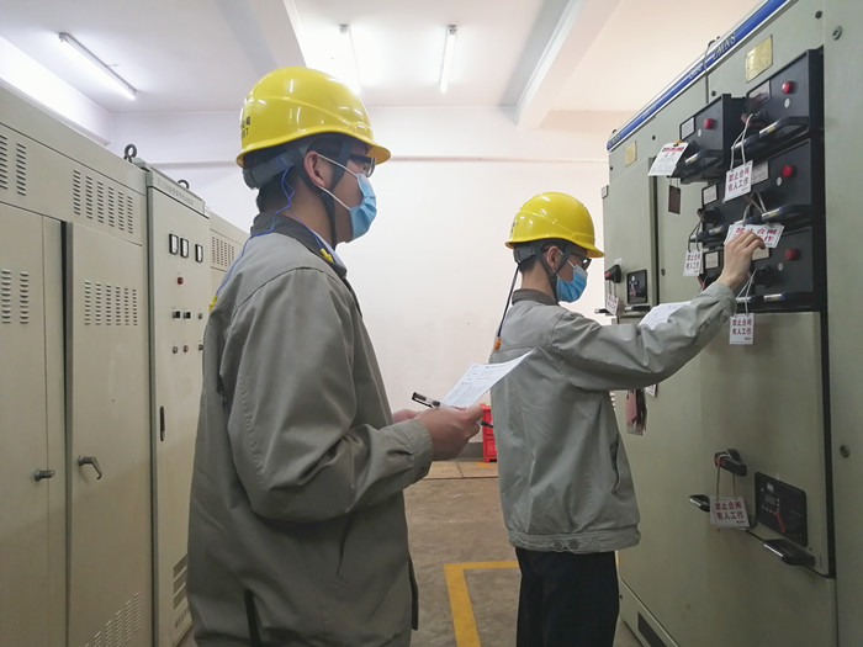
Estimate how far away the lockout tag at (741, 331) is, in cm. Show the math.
Edge pixels: (741, 313), (741, 345)
Physical size ≈ 8.4 cm
Apparent size = 345 - 313 = 32 px
Focal length ≈ 670 px
Depth = focal length × physical size / apparent size = 670 × 8.4 / 32 = 175.9 cm
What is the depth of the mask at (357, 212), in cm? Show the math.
Edge pixels: (323, 157), (364, 236)
Physical size ≈ 16.7 cm
Apparent size = √((364 - 323)² + (236 - 157)²) = 89 px
Depth = focal length × physical size / apparent size = 670 × 16.7 / 89 = 125.7 cm
